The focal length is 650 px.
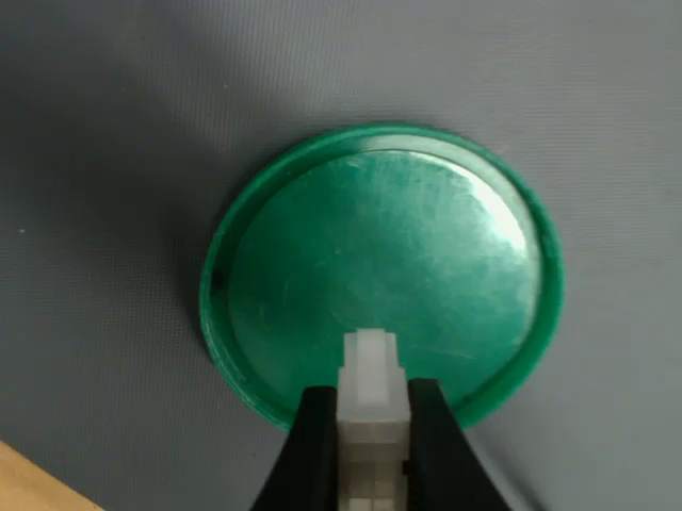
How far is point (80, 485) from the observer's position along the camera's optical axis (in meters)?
0.177

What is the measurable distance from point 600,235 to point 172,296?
105mm

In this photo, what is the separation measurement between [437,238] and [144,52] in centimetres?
7.5

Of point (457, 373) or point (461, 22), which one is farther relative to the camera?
point (457, 373)

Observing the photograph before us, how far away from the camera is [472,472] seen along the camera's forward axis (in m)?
0.086

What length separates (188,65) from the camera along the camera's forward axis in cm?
13.4

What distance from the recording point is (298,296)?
0.154 m

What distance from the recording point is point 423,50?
0.450ft

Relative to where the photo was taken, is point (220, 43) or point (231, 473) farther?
point (231, 473)

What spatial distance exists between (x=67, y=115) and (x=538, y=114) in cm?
10.1

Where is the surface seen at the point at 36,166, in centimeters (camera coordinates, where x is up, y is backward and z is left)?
(1.9, -14.0, 6.5)

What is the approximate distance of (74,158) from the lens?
0.140 metres

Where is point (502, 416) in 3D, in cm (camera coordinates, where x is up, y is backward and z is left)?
(-4.5, -18.0, -4.5)

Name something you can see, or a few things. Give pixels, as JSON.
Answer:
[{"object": "white terminal", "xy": [371, 389]}]

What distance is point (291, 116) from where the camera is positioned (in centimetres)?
14.0

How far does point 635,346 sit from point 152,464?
0.437 ft

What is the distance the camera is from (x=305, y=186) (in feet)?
0.471

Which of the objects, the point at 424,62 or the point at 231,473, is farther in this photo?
the point at 231,473
